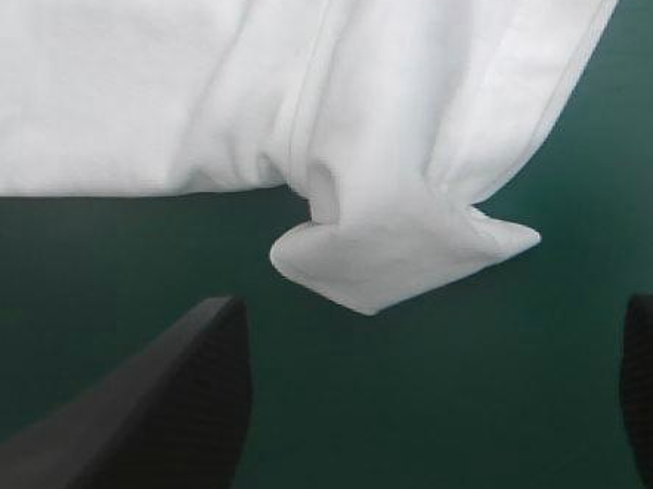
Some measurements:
> In a selfie-style mirrored version of this photo, is the sleeve at 542,15 on the right side?
no
> Starting a slow downward pan at the top of the picture, which would a viewer see before the other: the cuff at 396,256 or the sleeve at 542,15?
the sleeve
> Which of the cuff at 396,256 or the sleeve at 542,15 does not have the other one to its left, from the camera's view?
the cuff
